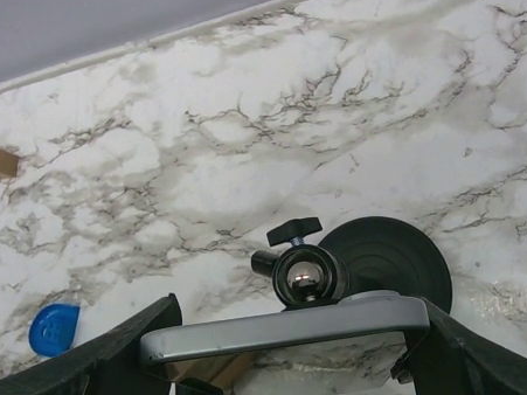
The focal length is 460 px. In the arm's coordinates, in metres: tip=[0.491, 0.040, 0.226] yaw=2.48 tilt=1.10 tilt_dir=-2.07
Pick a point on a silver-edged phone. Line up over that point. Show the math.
Silver-edged phone: pixel (274, 337)
Going straight down, the gripper lands at: (317, 313)
Error right in the picture: about 0.007 m, ignoring height (the point only appears left of the landing spot because of the viewpoint)
Error up in the picture: about -0.009 m
Picture right, in the arm's axes = (cos(yaw), sin(yaw)) = (cos(2.48), sin(2.48)) = (-0.789, 0.614)
Picture up, in the arm's axes = (-sin(yaw), cos(yaw)) = (-0.614, -0.789)
Move = error right * picture right + error up * picture up = 0.007 * (-0.789, 0.614) + (-0.009) * (-0.614, -0.789) = (0.000, 0.011) m
Target = tip + move = (0.491, 0.040) + (0.000, 0.011) = (0.491, 0.051) m
Length of the move = sqrt(0.000^2 + 0.011^2) = 0.011 m
Lined up already (within 0.02 m)? 0.011 < 0.02, so yes
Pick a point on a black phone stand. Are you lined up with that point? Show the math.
Black phone stand: pixel (385, 260)
Going straight down, the gripper lands at: (317, 313)
Error right in the picture: about 0.000 m
Error up in the picture: about 0.048 m
Picture right, in the arm's axes = (cos(yaw), sin(yaw)) = (cos(2.48), sin(2.48)) = (-0.789, 0.614)
Picture up, in the arm's axes = (-sin(yaw), cos(yaw)) = (-0.614, -0.789)
Move = error right * picture right + error up * picture up = 0.000 * (-0.789, 0.614) + 0.048 * (-0.614, -0.789) = (-0.029, -0.038) m
Target = tip + move = (0.491, 0.040) + (-0.029, -0.038) = (0.462, 0.002) m
Length of the move = sqrt((-0.029)^2 + (-0.038)^2) = 0.048 m
Lined up (within 0.02 m)? 0.048 >= 0.02, so no
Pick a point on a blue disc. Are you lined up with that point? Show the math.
Blue disc: pixel (51, 327)
Going straight down, the gripper lands at: (317, 313)
Error right in the picture: about -0.305 m
Error up in the picture: about 0.004 m
Picture right, in the arm's axes = (cos(yaw), sin(yaw)) = (cos(2.48), sin(2.48)) = (-0.789, 0.614)
Picture up, in the arm's axes = (-sin(yaw), cos(yaw)) = (-0.614, -0.789)
Move = error right * picture right + error up * picture up = -0.305 * (-0.789, 0.614) + 0.004 * (-0.614, -0.789) = (0.238, -0.190) m
Target = tip + move = (0.491, 0.040) + (0.238, -0.190) = (0.729, -0.150) m
Length of the move = sqrt(0.238^2 + (-0.190)^2) = 0.305 m
Lined up (within 0.02 m)? 0.305 >= 0.02, so no
